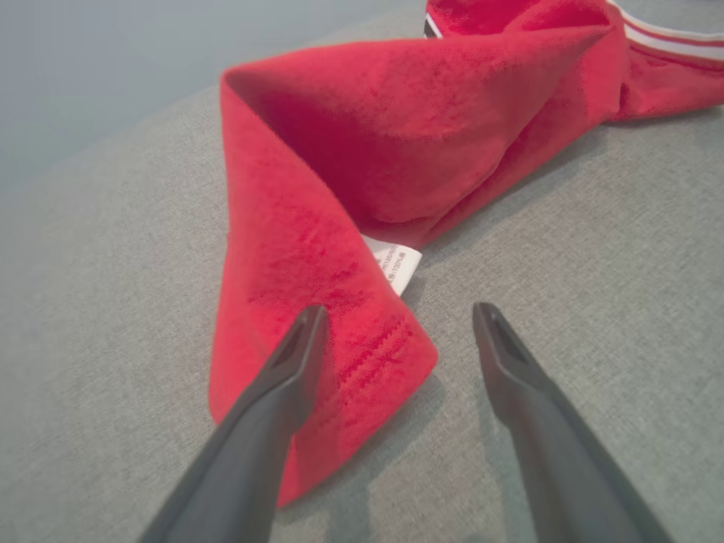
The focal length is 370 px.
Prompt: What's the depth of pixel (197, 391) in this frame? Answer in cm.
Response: The z-distance from the camera to pixel (197, 391) is 15.7 cm.

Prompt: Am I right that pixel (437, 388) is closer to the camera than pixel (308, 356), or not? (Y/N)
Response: N

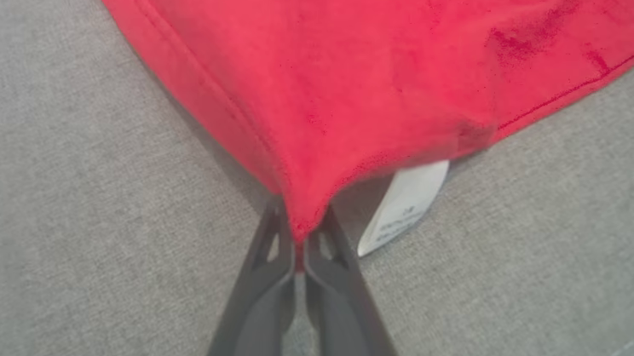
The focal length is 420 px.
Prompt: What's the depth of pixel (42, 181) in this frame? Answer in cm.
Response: The z-distance from the camera to pixel (42, 181) is 15.2 cm.

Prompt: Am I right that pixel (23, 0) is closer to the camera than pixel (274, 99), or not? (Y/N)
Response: N

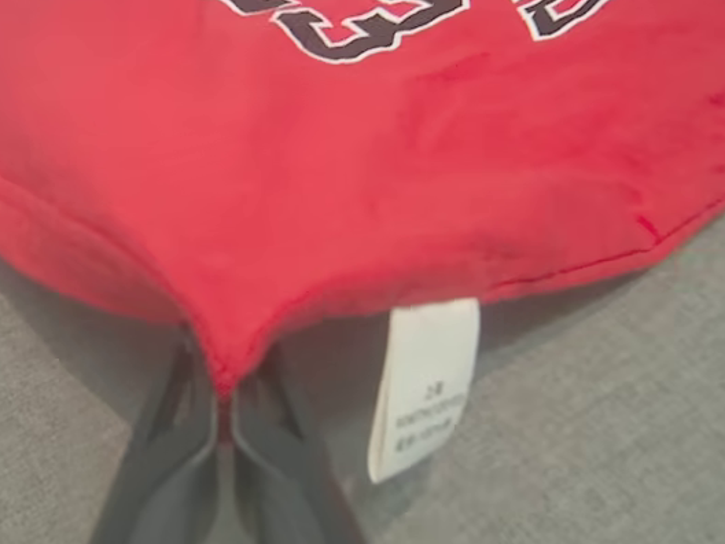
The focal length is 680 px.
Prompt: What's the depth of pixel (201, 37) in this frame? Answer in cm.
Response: The z-distance from the camera to pixel (201, 37) is 23.4 cm.

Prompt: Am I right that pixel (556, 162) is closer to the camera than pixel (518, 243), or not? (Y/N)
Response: N

